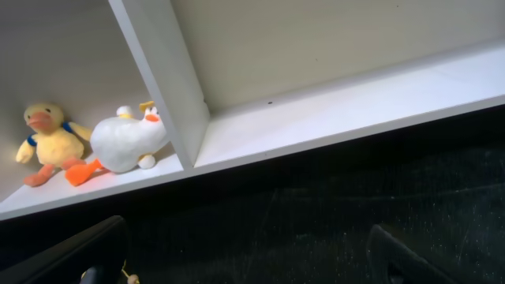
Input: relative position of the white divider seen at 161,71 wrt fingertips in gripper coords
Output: I'd say 10.8 cm to the left, 0.7 cm up and 22.7 cm forward.
